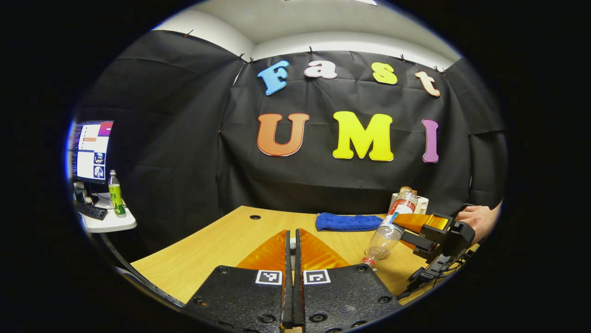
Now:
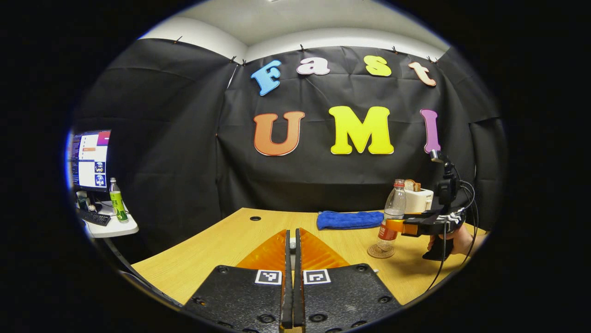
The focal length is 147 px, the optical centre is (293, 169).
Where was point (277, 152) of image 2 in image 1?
[279, 152]
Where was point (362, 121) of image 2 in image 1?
[365, 127]
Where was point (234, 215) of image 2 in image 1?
[233, 213]
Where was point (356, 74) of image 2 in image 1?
[362, 80]
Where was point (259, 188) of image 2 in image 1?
[259, 187]
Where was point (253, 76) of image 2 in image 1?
[260, 74]
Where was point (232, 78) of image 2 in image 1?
[238, 75]
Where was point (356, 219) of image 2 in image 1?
[353, 222]
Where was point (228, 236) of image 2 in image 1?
[228, 234]
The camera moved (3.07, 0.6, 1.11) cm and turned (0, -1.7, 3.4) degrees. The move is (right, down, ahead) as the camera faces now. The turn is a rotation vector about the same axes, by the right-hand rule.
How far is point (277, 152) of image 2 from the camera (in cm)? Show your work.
Match in image 1: (279, 152)
Lens distortion: small
Corrected for the turn = (279, 152) rotated by (0, 1.7, -3.4) degrees = (282, 153)
Parallax in x = 282 - 277 = 5 px, too small to triangulate
Estimated depth ≈ 79.8 cm
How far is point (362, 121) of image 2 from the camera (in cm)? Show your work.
Match in image 1: (365, 127)
Lens distortion: too large to triangulate
Estimated depth ≈ 68.8 cm
